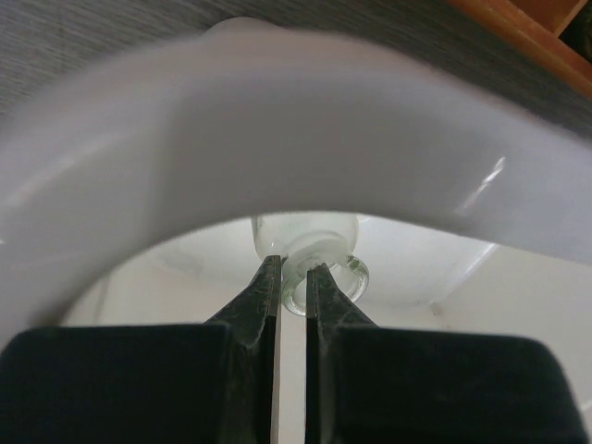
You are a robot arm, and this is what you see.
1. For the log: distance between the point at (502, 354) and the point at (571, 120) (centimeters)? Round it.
Roughly 30 centimeters.
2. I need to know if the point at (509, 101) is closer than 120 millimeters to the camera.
No.
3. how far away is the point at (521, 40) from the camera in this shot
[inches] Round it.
Roughly 7 inches.
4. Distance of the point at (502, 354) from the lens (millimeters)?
Roughly 33 millimeters.
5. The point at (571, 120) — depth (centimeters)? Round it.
Roughly 26 centimeters.
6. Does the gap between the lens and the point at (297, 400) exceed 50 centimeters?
No.
